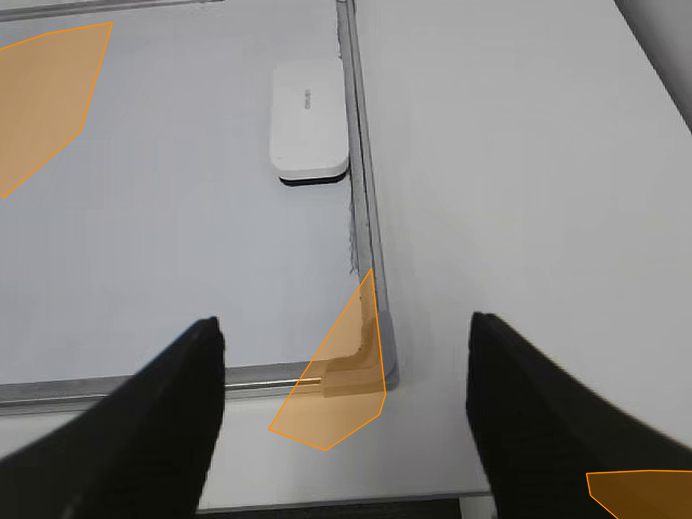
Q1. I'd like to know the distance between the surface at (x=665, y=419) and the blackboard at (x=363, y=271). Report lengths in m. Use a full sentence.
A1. The straight-line distance between the surface at (x=665, y=419) and the blackboard at (x=363, y=271) is 0.203 metres.

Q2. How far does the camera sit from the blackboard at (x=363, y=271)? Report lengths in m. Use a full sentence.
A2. The blackboard at (x=363, y=271) appears at a camera distance of 0.374 metres.

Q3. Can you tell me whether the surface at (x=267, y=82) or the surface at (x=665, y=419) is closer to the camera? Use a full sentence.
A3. Out of the surface at (x=267, y=82) and the surface at (x=665, y=419), closest to the camera is the surface at (x=665, y=419).

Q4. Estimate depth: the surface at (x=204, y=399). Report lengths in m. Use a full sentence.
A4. The range from the camera to the surface at (x=204, y=399) is 0.104 metres.

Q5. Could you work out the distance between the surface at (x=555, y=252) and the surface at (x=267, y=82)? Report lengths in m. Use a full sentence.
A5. The surface at (x=267, y=82) lies at a distance from the surface at (x=555, y=252) of about 0.303 metres.

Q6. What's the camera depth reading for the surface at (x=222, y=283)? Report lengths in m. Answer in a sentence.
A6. The distance from the camera to the surface at (x=222, y=283) comes out to 0.384 metres.

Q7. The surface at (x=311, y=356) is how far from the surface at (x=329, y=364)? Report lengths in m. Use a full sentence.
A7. The distance of the surface at (x=329, y=364) from the surface at (x=311, y=356) is about 0.015 metres.

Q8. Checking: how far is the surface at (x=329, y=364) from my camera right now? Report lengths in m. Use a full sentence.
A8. The camera is separated from the surface at (x=329, y=364) by 0.337 metres.

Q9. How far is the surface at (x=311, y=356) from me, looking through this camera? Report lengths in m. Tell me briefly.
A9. The scene depth at the surface at (x=311, y=356) is 0.346 metres.

